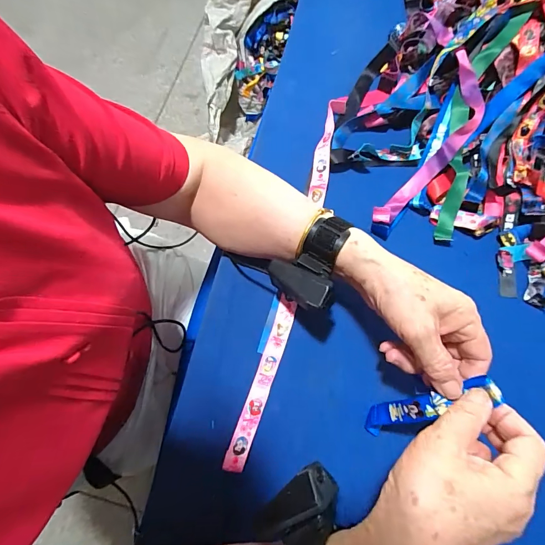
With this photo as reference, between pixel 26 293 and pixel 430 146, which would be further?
pixel 430 146

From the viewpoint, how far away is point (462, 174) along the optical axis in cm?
39.3

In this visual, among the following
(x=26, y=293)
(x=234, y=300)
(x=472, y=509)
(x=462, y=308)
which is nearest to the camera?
(x=472, y=509)

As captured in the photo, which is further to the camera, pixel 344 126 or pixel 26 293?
pixel 344 126

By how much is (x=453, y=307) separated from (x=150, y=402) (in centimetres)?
40.4

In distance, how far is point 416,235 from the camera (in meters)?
0.408

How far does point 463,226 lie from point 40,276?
0.421 metres

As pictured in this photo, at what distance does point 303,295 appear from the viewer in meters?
0.324

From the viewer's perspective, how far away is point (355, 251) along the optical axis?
0.311 m

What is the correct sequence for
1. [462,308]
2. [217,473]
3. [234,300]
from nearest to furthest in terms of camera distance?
[462,308]
[217,473]
[234,300]

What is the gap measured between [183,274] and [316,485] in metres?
0.337

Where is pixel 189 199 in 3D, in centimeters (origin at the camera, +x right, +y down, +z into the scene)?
(-8.8, -7.8, 37.3)

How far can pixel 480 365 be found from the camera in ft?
0.953

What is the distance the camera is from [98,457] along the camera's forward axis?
16.76 inches

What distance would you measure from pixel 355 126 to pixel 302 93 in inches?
4.07

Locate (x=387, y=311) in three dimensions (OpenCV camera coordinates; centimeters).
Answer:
(9.7, 3.3, 29.1)

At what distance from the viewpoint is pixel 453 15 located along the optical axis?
16.93 inches

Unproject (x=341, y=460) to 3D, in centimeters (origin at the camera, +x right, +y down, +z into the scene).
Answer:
(7.0, 19.0, 35.5)

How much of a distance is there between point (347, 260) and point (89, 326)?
8.61 inches

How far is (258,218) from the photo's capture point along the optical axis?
34.9cm

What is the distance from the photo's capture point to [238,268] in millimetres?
401

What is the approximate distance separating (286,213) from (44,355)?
225 mm

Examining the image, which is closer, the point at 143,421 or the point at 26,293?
the point at 26,293
